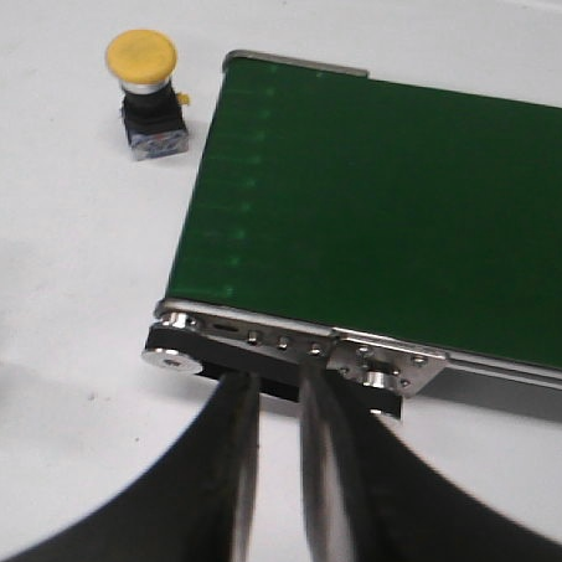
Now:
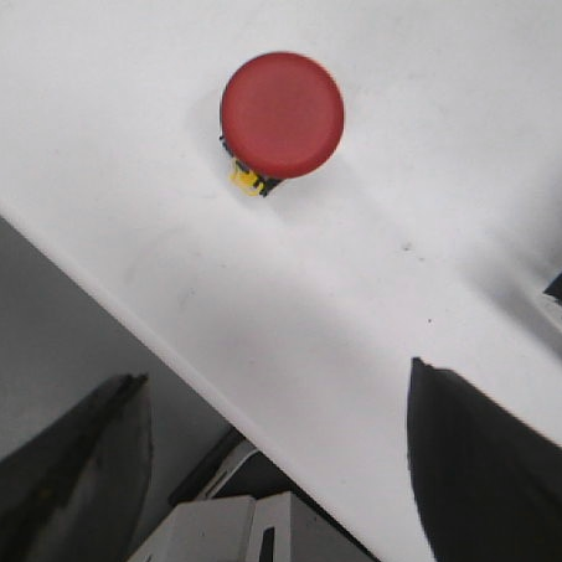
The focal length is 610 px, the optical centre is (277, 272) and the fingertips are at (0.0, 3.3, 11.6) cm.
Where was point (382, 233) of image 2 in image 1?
[67, 398]
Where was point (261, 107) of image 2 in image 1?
out of view
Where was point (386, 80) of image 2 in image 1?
[20, 298]
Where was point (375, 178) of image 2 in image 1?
[43, 363]
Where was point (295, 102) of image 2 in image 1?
out of view
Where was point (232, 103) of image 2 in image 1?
out of view
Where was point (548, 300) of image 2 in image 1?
[146, 354]
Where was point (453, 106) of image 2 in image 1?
[78, 289]
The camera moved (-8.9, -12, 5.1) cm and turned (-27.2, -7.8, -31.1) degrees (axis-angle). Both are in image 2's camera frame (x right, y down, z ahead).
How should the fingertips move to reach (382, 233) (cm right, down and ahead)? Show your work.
In image 1: (67, 398)
Lens distortion: small
Without the rotation = (67, 398) rotated by (27.2, 7.8, 31.1) degrees = (189, 8)
Parallax in y = 8 - 233 = -225 px
Pixels from centre = 8 - 272 = -264 px
Depth = (focal length × move down - pixels from centre × move ahead) / parallax = (610 × (-12) - (-264) × 5.1) / (-225) = (-7320 - (-1346.4)) / (-225) = -5973.6 / (-225) = 26.5 cm
Right of the camera = (x - centre x) × depth / focal length = (382 - 277) × 26.5 / 610 = 4.6 cm
Down from the camera = (y - centre y) × depth / focal length = (233 - 272) × 26.5 / 610 = -1.7 cm
Offset = (right, down, depth) - fingertips = (4.6, -1.7, 26.5) - (0.0, 3.3, 11.6) = (4.6, -5.0, 14.9) cm
Between the fingers? no
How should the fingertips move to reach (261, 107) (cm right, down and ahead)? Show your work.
In image 1: out of view, so can't triangulate
Depth ≈ 18.7 cm
Right of the camera = (x - centre x) × depth / focal length = (261 - 277) × 18.7 / 610 = -0.5 cm
Down from the camera = (y - centre y) × depth / focal length = (107 - 272) × 18.7 / 610 = -5.1 cm
Offset = (right, down, depth) - fingertips = (-0.5, -5.1, 18.7) - (0.0, 3.3, 11.6) = (-0.5, -8.4, 7.1) cm
Between the fingers? no
